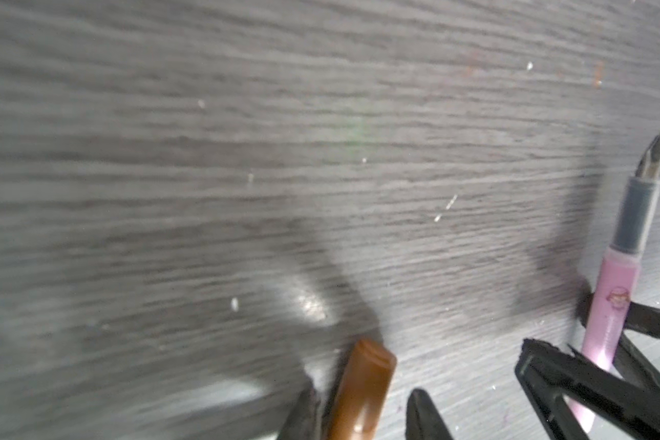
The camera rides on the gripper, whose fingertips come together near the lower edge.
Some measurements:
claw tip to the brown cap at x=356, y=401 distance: 0.2 inches
